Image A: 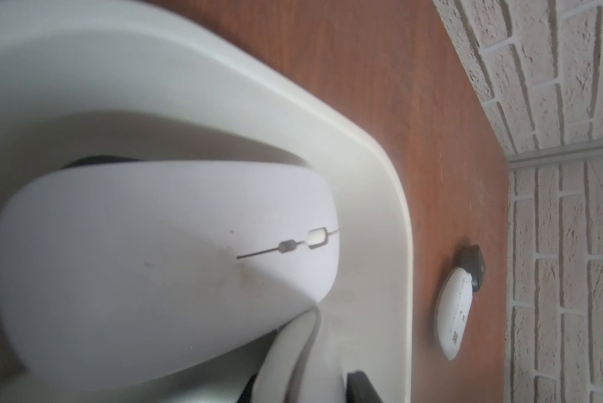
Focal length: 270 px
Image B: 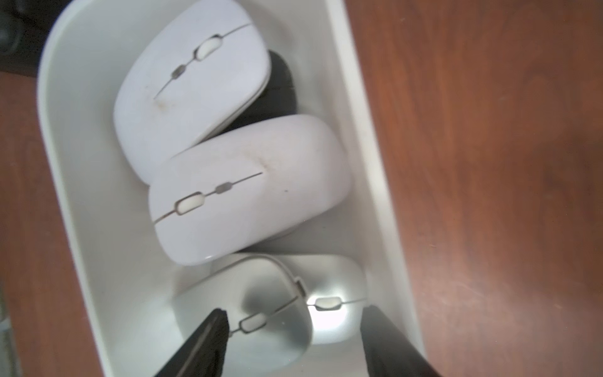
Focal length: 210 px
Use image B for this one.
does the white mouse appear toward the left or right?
Left.
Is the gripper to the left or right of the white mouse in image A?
Right.
